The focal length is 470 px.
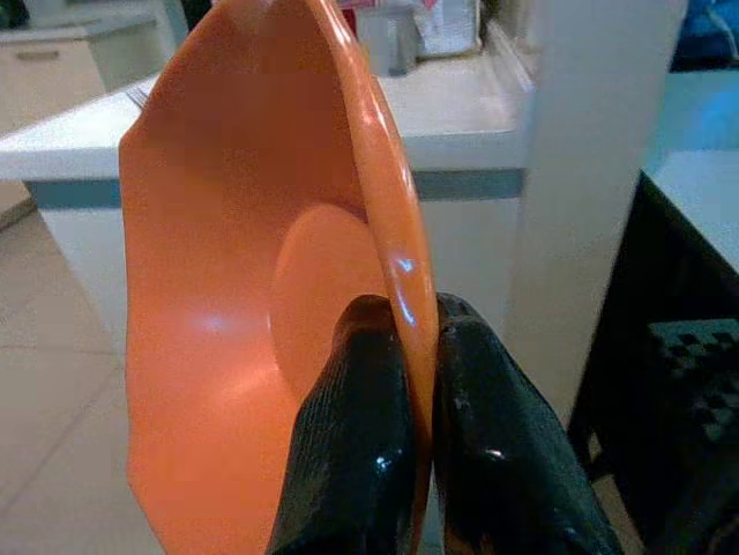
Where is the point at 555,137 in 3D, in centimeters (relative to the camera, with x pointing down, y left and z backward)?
(-11.2, -15.9, -39.1)

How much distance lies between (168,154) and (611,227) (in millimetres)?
395

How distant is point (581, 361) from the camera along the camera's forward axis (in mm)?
550

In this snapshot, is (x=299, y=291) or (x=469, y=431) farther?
(x=299, y=291)

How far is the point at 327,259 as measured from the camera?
6.73 inches

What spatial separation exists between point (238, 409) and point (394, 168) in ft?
0.53

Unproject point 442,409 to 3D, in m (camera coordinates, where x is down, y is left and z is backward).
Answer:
(0.019, -0.010, -0.063)

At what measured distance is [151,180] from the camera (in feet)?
0.66

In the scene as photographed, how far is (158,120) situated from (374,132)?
0.471 feet

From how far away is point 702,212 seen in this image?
41.3 cm

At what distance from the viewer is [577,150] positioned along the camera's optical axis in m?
0.40

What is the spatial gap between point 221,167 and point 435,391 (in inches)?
5.97

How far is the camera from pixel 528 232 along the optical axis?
1.478 feet

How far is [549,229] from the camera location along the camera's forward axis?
17.47 inches

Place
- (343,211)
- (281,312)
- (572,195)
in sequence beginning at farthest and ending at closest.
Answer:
(572,195), (281,312), (343,211)

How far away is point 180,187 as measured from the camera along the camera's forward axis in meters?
0.20

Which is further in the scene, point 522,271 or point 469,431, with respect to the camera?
point 522,271

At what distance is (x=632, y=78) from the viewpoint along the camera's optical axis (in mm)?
355

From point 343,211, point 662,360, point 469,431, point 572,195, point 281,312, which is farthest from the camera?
point 662,360

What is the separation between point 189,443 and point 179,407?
0.02m

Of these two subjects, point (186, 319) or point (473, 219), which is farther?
point (473, 219)

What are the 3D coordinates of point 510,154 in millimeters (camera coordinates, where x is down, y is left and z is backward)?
(-101, -126, -406)

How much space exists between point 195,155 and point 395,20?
0.50 metres
